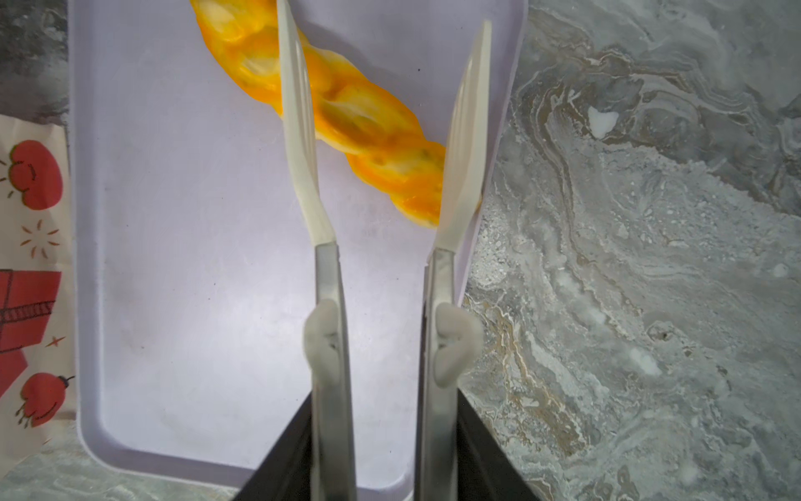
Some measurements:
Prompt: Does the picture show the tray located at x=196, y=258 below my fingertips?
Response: no

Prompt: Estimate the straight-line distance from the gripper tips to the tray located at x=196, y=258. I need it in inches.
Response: 7.3 inches

